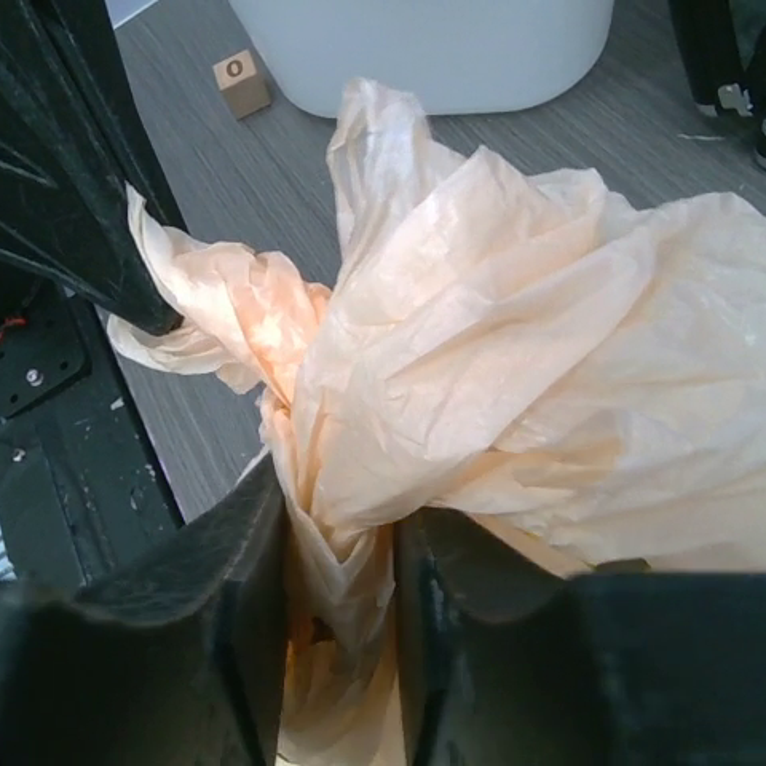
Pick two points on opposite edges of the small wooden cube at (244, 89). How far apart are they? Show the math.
Actual span ≈ 4.2 cm
Endpoints: (228, 58), (256, 111)
Span in the image = √((256 − 228)² + (111 − 58)²) = 60 px
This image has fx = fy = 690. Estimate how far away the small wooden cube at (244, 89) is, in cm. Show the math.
Depth = focal length × actual span / span in the image = 690 × 4.2 / 60 = 48.3 cm
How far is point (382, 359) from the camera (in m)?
0.113
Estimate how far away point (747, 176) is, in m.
0.384
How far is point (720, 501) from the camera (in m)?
0.114
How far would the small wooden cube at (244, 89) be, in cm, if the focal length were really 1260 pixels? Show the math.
Depth = focal length × actual span / span in the image = 1260 × 4.2 / 60 = 88.2 cm
